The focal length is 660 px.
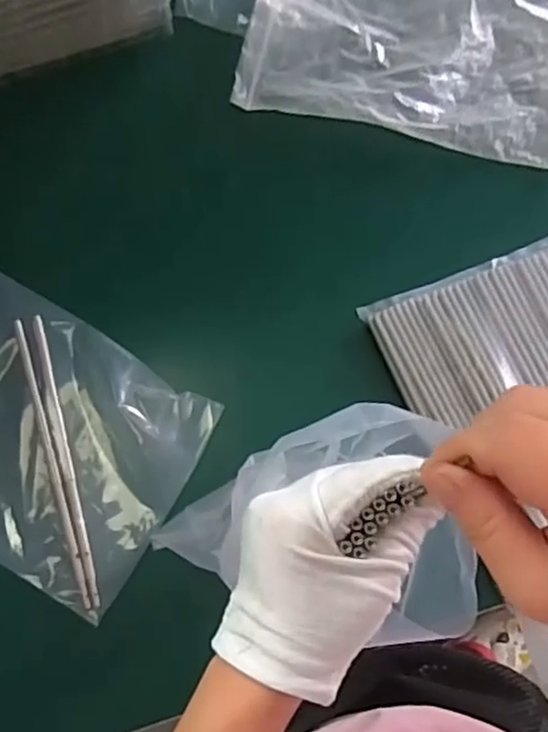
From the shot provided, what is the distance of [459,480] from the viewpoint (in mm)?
224

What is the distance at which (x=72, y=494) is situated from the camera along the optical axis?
1.651 feet

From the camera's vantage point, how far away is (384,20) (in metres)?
0.648

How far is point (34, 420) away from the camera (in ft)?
1.720

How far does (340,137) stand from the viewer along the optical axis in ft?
1.988

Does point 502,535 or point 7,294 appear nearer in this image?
point 502,535

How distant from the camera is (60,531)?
0.495 m

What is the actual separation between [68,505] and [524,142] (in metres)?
0.484

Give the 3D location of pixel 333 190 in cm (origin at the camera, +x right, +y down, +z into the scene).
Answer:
(4.7, -14.1, 59.9)

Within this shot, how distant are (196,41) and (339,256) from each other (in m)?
0.235

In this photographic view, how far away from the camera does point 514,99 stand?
0.633 metres

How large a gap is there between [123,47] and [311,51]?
0.171 metres

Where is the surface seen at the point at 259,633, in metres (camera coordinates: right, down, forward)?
(-0.006, 0.114, 0.269)

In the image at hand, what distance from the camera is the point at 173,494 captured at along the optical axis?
19.96 inches

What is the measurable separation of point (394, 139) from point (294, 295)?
0.156 meters

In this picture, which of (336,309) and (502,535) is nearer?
(502,535)

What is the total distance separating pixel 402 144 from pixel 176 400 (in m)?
0.292

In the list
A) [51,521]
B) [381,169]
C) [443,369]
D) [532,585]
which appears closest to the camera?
[532,585]

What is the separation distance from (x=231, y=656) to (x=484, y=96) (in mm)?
539

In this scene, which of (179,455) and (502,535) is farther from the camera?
(179,455)

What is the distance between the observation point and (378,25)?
645 millimetres

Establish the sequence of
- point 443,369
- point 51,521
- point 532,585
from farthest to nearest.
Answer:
1. point 443,369
2. point 51,521
3. point 532,585

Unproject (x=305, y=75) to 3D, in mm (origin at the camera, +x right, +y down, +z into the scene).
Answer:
(24, -240, 623)
